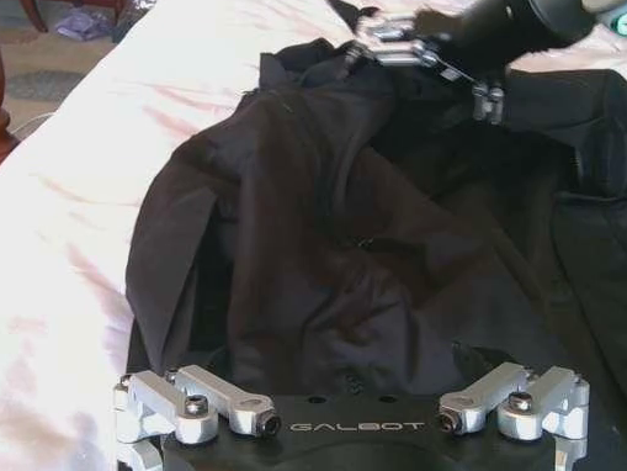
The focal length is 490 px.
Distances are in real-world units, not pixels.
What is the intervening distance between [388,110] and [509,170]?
0.138 m

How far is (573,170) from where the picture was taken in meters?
0.482

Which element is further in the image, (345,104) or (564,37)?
(345,104)

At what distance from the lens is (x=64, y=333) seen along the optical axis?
0.793ft

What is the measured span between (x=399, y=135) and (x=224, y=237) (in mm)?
228

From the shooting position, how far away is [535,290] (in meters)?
0.327

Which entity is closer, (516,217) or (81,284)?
(81,284)

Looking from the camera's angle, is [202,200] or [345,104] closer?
[202,200]

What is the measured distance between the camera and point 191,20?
751 mm

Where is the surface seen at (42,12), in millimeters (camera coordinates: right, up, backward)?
(-1576, 1293, -2832)

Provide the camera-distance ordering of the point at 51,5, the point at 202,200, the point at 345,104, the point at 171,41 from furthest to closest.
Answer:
the point at 51,5 > the point at 171,41 > the point at 345,104 > the point at 202,200

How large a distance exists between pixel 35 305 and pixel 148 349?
77 mm

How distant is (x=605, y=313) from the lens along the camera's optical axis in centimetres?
33.5

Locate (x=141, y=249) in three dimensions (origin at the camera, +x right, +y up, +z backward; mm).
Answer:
(-89, -7, -252)

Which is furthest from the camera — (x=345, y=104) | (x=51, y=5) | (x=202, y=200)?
(x=51, y=5)

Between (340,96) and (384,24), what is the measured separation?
0.064 meters

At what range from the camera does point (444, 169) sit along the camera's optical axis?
43.8 cm

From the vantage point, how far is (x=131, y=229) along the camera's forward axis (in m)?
0.314

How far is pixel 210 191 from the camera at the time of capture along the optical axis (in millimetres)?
270

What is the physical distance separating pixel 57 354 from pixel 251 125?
7.09 inches

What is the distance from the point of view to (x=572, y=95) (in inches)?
16.01

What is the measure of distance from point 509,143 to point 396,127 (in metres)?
0.118

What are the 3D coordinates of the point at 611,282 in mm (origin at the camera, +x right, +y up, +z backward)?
(226, -36, -364)
